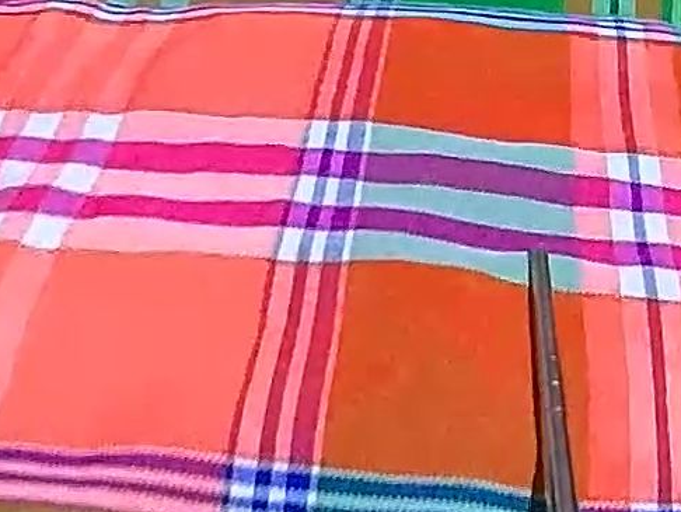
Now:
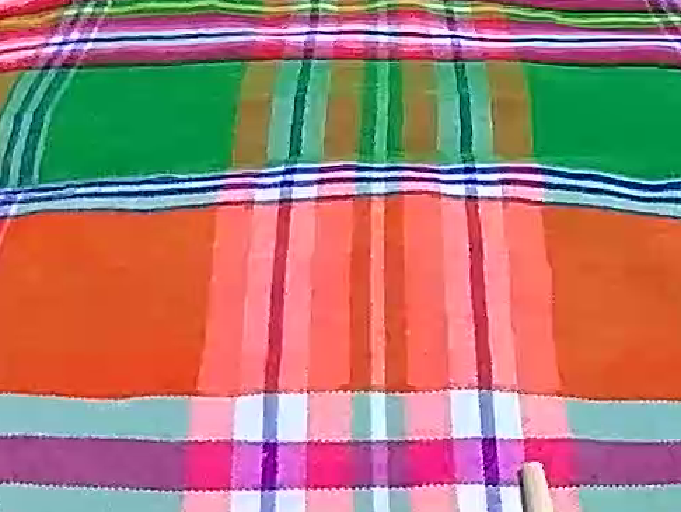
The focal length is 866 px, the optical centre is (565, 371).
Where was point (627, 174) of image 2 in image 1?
out of view
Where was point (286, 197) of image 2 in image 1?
[621, 35]
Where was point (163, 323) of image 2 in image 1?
[539, 100]
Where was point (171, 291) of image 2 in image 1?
[542, 81]
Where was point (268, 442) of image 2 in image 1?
[633, 183]
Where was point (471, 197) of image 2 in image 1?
out of view
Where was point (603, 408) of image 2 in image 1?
out of view
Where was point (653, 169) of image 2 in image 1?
out of view
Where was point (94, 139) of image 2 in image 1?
out of view
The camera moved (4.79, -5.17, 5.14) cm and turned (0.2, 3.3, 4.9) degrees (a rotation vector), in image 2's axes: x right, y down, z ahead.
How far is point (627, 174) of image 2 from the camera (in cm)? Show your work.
Match in image 1: out of view, so can't triangulate
Depth ≈ 18.3 cm
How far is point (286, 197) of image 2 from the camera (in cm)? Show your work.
Match in image 1: (621, 35)
Lens distortion: too large to triangulate
Depth ≈ 16.0 cm
